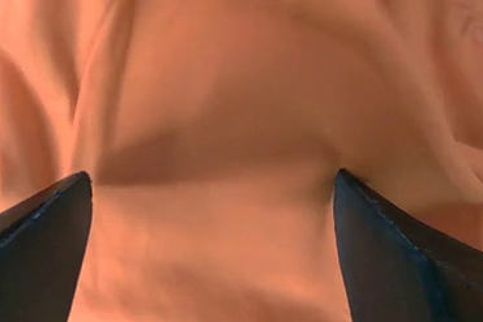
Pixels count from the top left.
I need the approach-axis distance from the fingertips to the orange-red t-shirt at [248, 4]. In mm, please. 24
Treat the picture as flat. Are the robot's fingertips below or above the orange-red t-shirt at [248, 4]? below
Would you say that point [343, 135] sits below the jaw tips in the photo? no
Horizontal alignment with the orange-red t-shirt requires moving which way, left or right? right
